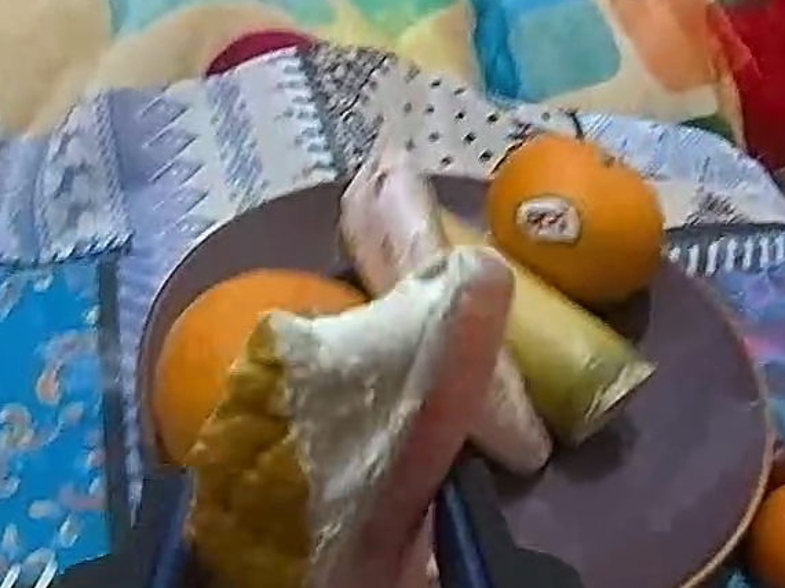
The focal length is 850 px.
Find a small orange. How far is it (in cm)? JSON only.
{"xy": [574, 215], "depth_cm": 25.2}
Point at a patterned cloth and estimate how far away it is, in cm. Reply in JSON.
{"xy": [742, 35], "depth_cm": 60.6}
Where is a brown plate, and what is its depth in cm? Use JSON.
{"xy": [650, 501], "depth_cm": 22.7}
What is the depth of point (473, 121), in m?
0.461
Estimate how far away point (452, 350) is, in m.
0.096
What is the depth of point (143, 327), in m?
0.253
